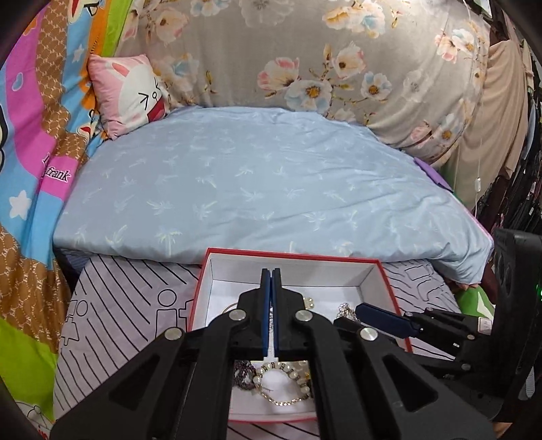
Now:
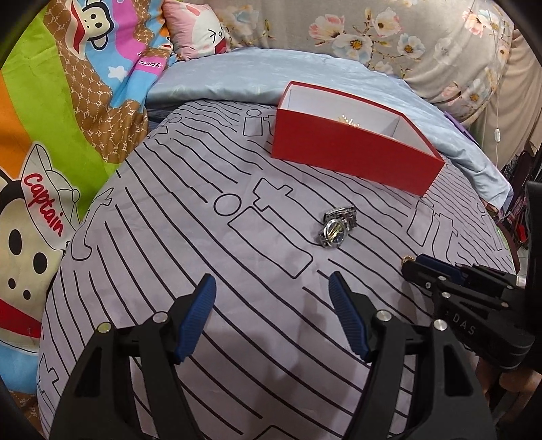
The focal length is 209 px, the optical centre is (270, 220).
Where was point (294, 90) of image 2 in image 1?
[214, 259]
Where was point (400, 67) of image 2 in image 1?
[364, 112]
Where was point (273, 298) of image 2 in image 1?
out of view
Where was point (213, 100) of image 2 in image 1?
[119, 257]
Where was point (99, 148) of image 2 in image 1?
[27, 325]
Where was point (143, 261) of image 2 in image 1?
out of view
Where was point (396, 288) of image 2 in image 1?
out of view
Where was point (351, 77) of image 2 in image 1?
[306, 146]
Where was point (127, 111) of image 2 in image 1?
[34, 279]
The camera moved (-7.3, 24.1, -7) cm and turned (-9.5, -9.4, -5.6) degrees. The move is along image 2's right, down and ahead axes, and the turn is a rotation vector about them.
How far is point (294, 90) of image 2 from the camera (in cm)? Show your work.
Match in image 1: (214, 259)
Lens distortion: too large to triangulate
Depth ≈ 33.0 cm
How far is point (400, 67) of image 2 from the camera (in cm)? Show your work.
Match in image 1: (364, 112)
Lens distortion: too large to triangulate
Depth ≈ 77.3 cm
